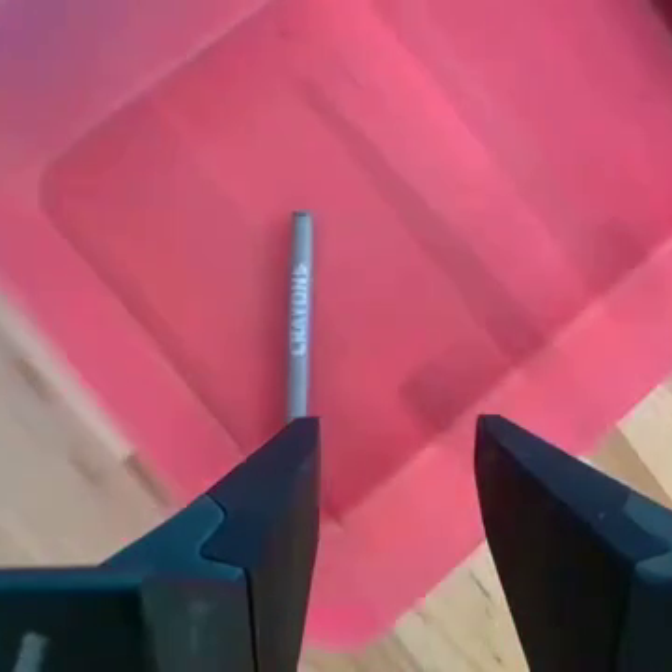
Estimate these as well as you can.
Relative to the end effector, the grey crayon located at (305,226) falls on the left.
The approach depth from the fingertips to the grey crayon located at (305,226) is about 12.4 cm.
